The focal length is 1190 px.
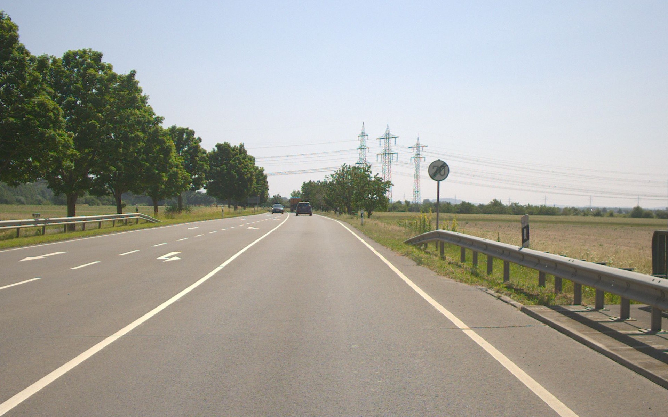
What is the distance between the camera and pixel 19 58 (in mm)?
46134

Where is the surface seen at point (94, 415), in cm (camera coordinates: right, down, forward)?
(-162, 144, 817)

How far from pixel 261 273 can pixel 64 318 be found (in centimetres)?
968

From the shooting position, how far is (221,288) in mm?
20263

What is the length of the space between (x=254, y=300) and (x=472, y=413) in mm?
9856

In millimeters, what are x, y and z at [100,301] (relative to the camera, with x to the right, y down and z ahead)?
(-3416, 1426, 17611)

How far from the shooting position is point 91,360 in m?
10.9

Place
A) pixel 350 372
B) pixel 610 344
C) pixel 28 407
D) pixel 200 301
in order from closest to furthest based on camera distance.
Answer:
pixel 28 407 < pixel 350 372 < pixel 610 344 < pixel 200 301

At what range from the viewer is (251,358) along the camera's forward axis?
440 inches

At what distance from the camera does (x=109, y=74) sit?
2431 inches

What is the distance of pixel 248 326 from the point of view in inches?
559

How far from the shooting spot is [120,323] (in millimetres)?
14390

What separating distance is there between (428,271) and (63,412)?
17546 millimetres

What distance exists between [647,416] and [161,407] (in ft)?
11.2

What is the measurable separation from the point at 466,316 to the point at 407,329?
1.82 meters

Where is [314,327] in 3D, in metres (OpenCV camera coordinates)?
(-0.20, 1.44, 14.04)

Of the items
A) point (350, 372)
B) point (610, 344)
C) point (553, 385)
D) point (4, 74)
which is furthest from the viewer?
point (4, 74)

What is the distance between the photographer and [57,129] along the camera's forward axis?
4608 cm

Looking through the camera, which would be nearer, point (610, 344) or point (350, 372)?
point (350, 372)

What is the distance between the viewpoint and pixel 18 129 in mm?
47986

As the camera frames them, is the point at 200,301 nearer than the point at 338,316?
No

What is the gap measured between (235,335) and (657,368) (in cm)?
495

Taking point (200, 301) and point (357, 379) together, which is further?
point (200, 301)
